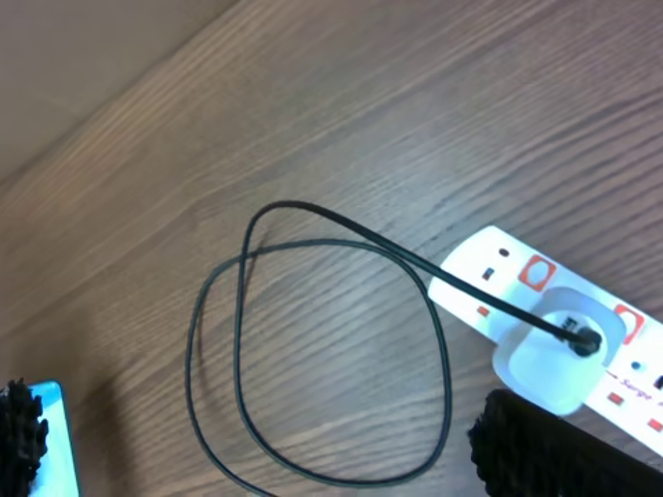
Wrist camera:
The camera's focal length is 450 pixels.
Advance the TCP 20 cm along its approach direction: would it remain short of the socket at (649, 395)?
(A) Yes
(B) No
B
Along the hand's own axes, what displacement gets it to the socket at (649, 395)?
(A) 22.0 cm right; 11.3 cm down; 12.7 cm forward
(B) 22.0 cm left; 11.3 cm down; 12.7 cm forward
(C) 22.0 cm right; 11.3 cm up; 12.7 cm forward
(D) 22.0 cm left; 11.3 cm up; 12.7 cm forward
A
